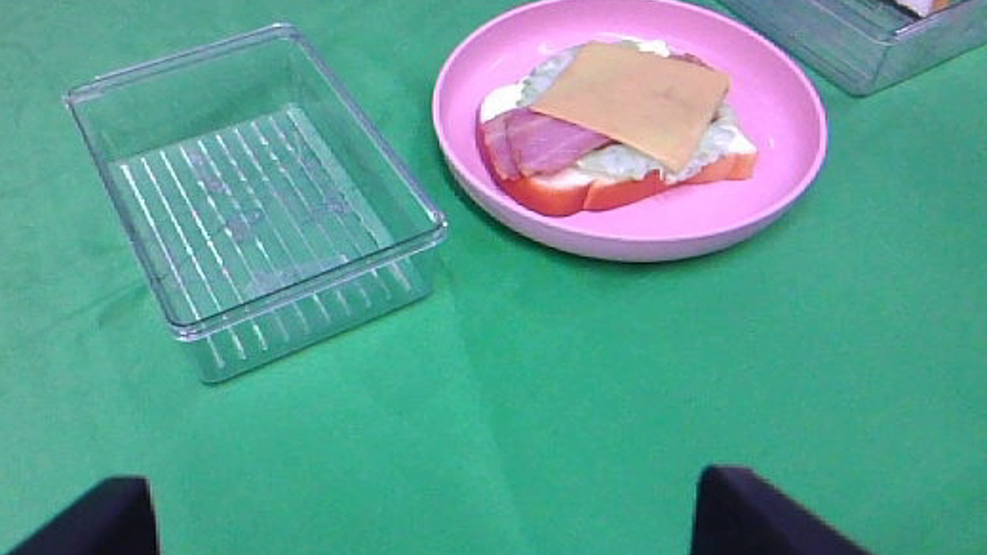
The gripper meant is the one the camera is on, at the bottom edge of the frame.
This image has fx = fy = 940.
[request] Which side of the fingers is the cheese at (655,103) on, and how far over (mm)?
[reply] Just about 133mm right.
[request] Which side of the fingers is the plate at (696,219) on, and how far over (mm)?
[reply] Just about 151mm right.
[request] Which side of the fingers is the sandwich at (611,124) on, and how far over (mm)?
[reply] Just about 107mm right.
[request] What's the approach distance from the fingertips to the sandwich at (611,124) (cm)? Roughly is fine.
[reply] Around 40cm forward.
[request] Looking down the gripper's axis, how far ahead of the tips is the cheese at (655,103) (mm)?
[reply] Close to 409mm.
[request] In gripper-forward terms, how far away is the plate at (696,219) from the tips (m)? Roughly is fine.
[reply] 0.37m or so.
